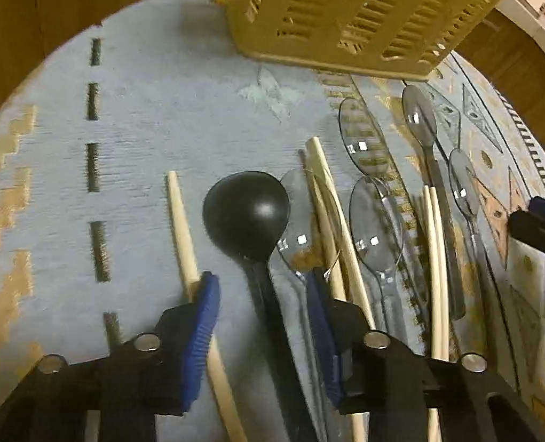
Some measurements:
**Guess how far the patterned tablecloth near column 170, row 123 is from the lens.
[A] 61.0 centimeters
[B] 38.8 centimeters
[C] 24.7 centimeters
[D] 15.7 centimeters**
[D] 15.7 centimeters

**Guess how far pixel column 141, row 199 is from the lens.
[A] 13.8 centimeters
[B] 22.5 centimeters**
[A] 13.8 centimeters

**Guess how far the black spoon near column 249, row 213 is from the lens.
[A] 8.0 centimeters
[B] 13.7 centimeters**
[B] 13.7 centimeters

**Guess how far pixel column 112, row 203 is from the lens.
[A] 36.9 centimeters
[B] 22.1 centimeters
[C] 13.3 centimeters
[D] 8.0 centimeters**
[C] 13.3 centimeters

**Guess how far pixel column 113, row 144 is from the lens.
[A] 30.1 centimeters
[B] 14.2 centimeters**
[B] 14.2 centimeters

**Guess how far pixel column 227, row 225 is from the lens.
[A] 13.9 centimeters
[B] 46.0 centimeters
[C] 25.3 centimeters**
[A] 13.9 centimeters

